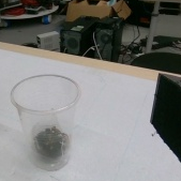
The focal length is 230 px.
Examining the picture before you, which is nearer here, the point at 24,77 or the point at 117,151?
the point at 117,151

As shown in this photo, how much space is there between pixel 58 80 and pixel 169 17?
5.734 feet

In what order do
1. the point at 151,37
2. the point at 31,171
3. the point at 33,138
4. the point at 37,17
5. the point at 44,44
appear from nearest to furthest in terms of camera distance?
the point at 33,138 < the point at 31,171 < the point at 151,37 < the point at 44,44 < the point at 37,17

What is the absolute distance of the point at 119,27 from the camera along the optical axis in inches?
76.08

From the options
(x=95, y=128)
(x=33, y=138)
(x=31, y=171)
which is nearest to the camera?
(x=33, y=138)

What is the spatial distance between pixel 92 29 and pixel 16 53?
1.348 m

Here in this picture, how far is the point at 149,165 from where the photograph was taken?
11.09 inches

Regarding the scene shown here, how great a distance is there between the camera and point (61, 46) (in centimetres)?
176.7

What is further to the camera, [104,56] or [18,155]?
[104,56]

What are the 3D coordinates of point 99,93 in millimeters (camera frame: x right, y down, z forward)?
(13, 6, 404)

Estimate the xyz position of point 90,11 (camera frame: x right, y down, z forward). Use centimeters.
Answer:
(-1.0, -85.0, 257.1)

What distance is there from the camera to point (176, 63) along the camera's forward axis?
1.047m

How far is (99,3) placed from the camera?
263.4 cm

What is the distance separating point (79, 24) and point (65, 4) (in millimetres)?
1470

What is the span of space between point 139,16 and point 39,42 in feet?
4.531

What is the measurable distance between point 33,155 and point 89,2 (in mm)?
2746

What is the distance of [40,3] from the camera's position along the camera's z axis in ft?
9.679

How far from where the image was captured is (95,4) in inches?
105.33

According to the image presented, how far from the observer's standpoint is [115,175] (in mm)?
265

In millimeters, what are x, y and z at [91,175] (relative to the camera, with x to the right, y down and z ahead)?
(1, 96, 262)

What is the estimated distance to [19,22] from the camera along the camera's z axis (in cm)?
294.5

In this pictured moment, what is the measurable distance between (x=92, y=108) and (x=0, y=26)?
2626 millimetres

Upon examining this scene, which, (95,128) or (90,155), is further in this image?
(95,128)
